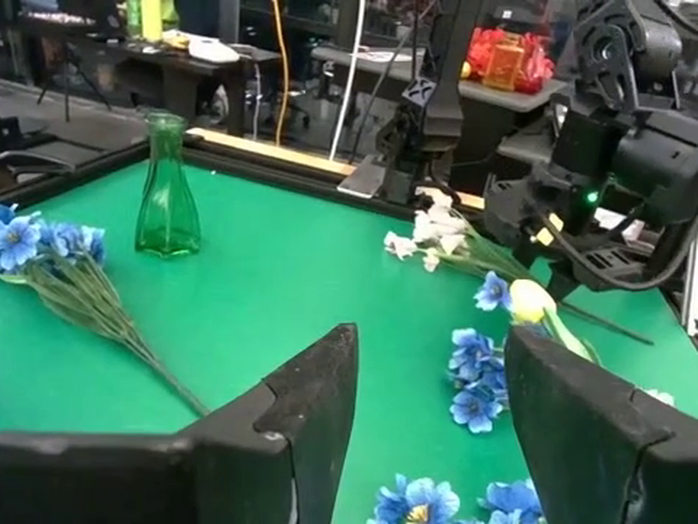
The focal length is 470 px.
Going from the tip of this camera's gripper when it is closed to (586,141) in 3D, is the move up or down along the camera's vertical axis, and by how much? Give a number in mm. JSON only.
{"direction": "up", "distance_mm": 121}

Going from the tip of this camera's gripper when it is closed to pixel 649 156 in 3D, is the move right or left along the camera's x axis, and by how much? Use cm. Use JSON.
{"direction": "right", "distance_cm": 21.3}

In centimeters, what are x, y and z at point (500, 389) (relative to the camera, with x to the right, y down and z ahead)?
(11.1, 9.3, 33.6)

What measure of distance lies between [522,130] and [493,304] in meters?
0.641

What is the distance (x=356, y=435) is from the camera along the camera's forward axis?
0.312 metres

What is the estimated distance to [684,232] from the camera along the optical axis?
0.543m

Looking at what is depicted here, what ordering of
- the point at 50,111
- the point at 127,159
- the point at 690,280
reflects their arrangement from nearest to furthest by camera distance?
the point at 690,280 → the point at 127,159 → the point at 50,111

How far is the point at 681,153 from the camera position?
1.082ft

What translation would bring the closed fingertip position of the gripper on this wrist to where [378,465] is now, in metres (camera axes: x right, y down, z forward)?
(0.002, 0.108, 0.187)

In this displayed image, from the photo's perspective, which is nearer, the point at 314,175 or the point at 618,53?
the point at 618,53

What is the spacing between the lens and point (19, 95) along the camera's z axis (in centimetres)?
328.6

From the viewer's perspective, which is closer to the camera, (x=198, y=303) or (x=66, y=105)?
(x=198, y=303)

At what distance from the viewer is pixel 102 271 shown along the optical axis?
39.5cm

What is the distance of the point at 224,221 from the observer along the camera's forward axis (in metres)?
0.546

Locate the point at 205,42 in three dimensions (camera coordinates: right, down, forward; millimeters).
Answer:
(-585, -899, 1976)

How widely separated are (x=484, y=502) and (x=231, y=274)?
0.968ft

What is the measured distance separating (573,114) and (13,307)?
1.545ft

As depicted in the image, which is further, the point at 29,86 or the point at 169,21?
the point at 29,86

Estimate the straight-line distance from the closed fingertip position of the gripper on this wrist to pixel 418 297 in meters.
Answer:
0.365

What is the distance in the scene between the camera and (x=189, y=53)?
1.908 m

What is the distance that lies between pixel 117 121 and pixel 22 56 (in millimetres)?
796

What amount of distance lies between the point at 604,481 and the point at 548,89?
101.0 cm

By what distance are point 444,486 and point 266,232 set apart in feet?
1.255

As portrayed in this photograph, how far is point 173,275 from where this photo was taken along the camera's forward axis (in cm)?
43.9

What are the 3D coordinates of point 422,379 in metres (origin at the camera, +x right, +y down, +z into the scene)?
(0.059, 0.093, 0.369)

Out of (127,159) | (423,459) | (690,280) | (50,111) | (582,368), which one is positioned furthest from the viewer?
(50,111)

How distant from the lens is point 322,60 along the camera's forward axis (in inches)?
38.18
